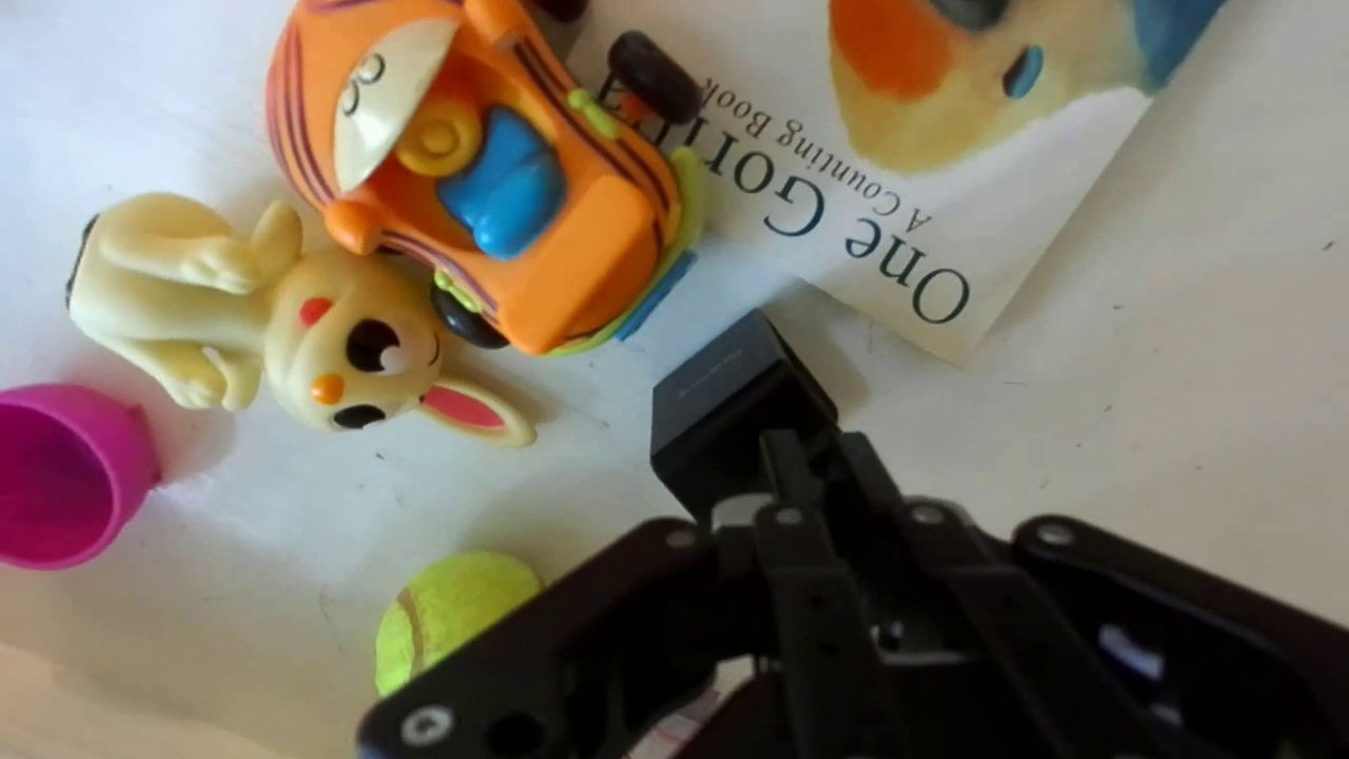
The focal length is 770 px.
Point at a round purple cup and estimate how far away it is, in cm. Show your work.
Position in the image: (132, 443)
Endpoints: (81, 385), (81, 564)
Size in the image = 564 - 385 = 179 px
Physical size: about 5.6 cm
Distance from the camera = focal length * physical size / size in the image = 770 * 5.6 / 179 = 24.1 cm
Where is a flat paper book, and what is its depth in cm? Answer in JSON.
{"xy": [906, 138], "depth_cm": 23.0}
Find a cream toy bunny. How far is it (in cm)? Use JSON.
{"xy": [286, 327], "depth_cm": 21.4}
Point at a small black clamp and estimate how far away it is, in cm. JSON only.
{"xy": [727, 391], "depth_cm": 21.1}
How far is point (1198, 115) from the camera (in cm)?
24.0
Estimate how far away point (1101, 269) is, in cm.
25.6
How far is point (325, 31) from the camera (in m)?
0.180
